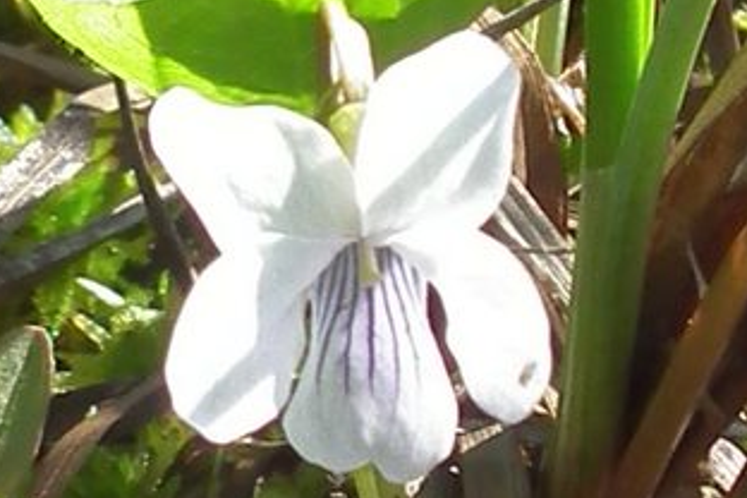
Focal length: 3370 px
(1) Does the white violet flower @ (x=357, y=264) measure wider than 3cm across? True or false?
Solution: False
(2) What would the flower petal @ (x=372, y=374) measure tip to tip? Roughly is fine. Tell me briefly.
Solution: around 1cm
(3) Along the viewing direction, how far away is the flower petal @ (x=372, y=374)? Roughly is fine. Tell me briefly.
Solution: That's 16cm.
